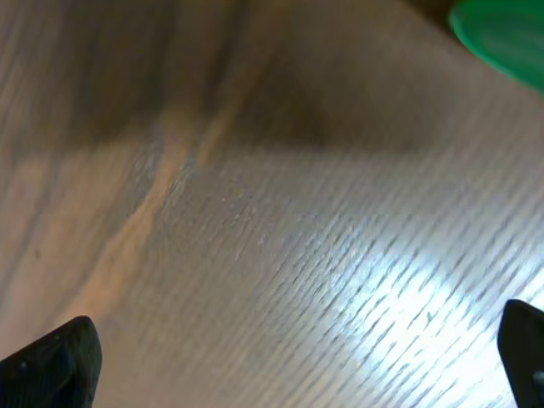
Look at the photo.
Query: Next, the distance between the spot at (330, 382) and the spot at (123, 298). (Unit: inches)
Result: 3.9
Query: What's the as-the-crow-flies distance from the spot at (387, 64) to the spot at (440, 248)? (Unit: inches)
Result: 2.9
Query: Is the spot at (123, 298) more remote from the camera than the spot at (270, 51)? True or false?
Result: true
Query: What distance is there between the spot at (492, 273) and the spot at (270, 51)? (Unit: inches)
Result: 4.8
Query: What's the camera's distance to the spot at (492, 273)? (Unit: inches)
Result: 6.2
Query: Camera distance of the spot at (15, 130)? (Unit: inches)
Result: 6.7
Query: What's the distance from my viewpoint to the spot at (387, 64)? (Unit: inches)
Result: 5.7
